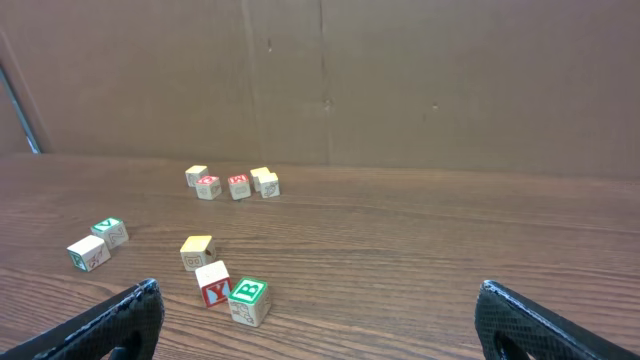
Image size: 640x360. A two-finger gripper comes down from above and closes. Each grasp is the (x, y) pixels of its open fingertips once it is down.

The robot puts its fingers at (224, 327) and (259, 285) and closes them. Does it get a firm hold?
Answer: Yes

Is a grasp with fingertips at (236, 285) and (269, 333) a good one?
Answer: No

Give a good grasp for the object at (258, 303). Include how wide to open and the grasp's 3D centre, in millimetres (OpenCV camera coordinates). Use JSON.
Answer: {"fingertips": [[222, 324], [278, 293]], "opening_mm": 61, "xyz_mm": [-65, 130, 324]}

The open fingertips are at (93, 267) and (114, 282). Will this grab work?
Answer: No

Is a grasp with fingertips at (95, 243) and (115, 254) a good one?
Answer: No

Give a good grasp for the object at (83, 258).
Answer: [[57, 271], [125, 248]]

